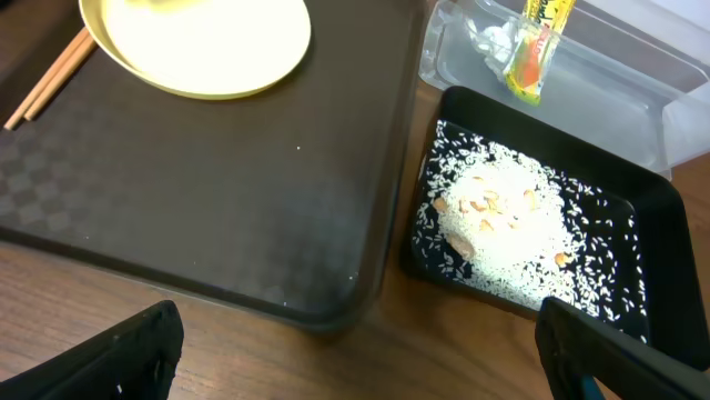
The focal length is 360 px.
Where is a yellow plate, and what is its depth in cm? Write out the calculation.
Location: (211, 49)
Edge pixels: (103, 50), (306, 50)
Apparent size = 306 - 103 = 203 px
Real size ~ 16.9 cm
Distance = focal length * real size / apparent size = 360 * 16.9 / 203 = 30.0 cm
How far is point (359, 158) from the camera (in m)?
0.322
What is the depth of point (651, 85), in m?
0.438
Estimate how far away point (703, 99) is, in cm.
42.4
